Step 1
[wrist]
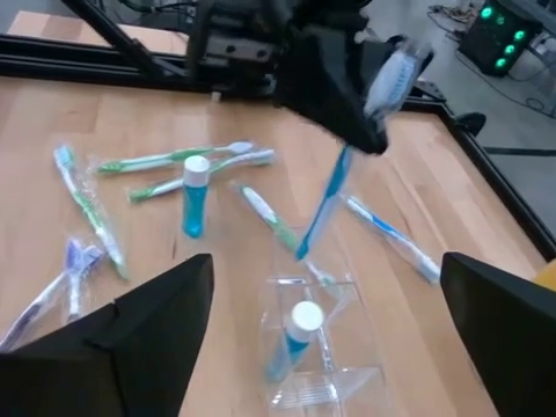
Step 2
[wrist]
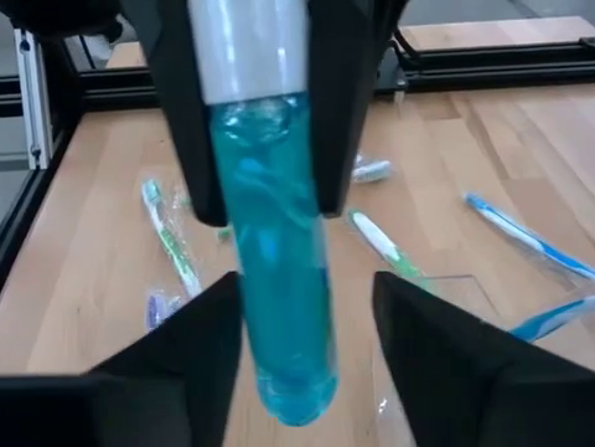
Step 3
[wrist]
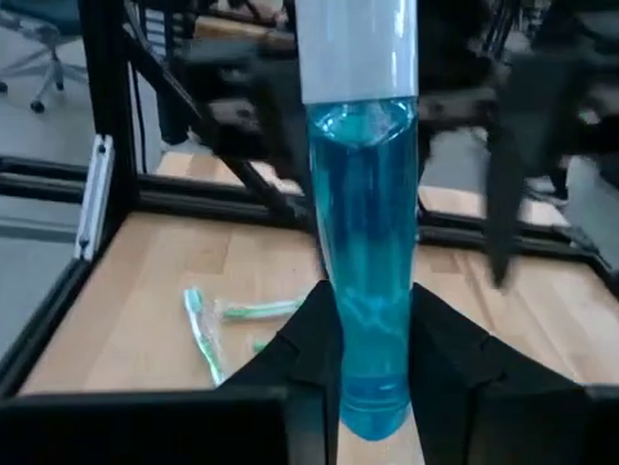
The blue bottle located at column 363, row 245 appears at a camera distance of 8 centimetres.
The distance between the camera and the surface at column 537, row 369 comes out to 6 centimetres.
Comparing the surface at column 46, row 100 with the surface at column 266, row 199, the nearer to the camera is the surface at column 266, row 199.
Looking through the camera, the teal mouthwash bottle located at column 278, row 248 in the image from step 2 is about 8 centimetres away.
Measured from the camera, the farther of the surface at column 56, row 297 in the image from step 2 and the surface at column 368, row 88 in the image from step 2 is the surface at column 56, row 297 in the image from step 2.
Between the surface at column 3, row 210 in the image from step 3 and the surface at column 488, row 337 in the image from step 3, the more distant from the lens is the surface at column 3, row 210 in the image from step 3.
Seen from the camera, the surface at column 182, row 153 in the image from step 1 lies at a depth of 46 centimetres.
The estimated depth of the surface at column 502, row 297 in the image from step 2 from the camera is 33 centimetres.
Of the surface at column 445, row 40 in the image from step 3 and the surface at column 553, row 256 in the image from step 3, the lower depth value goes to the surface at column 445, row 40 in the image from step 3.
